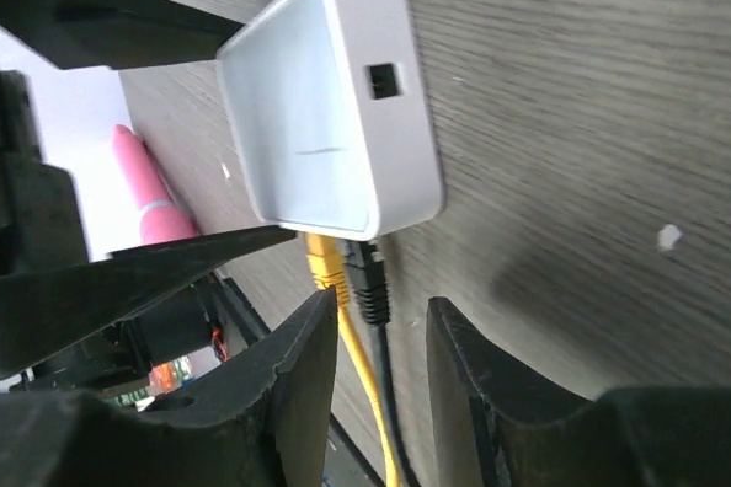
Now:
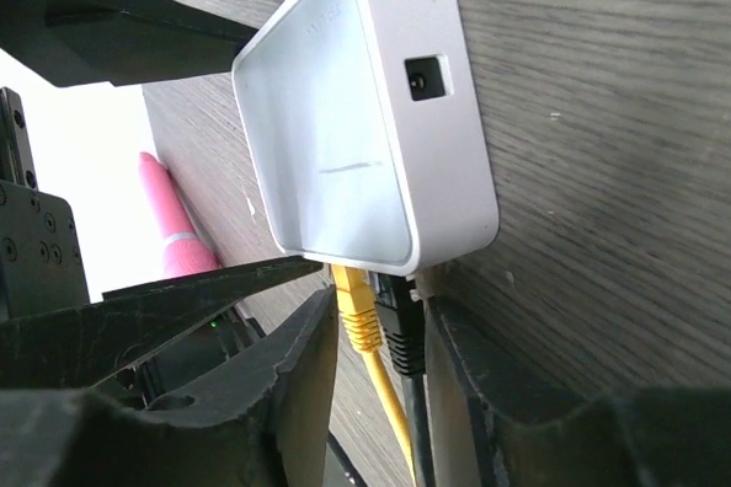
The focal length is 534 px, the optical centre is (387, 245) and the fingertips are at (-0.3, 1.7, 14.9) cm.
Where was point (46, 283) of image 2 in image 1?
[56, 243]
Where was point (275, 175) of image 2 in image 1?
[255, 153]
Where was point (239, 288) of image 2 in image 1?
[224, 251]
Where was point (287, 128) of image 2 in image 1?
[265, 114]
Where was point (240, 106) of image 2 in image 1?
[223, 88]
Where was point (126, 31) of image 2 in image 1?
[126, 27]
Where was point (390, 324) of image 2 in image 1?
[357, 281]
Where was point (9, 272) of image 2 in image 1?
[27, 233]
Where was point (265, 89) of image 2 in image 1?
[246, 79]
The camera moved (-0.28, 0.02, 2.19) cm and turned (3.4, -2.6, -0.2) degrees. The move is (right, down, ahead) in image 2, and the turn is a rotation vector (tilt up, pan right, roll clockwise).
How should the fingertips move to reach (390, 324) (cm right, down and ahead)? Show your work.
In image 1: (357, 281)
Lens distortion: small, but there's too little parallax to triangulate reliably
Depth ≈ 14.9 cm
Right of the camera = (x - centre x) × depth / focal length = (390 - 387) × 14.9 / 534 = 0.1 cm
Down from the camera = (y - centre y) × depth / focal length = (324 - 245) × 14.9 / 534 = 2.2 cm
From the fingertips = (right, down, depth) - fingertips = (0.1, 2.2, 14.9) - (-0.3, 1.7, 14.9) = (0.4, 0.5, 0.0) cm
Between the fingers? yes
